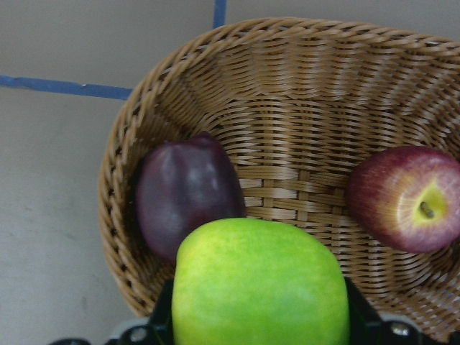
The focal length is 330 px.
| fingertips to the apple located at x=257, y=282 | 3.6 cm. |
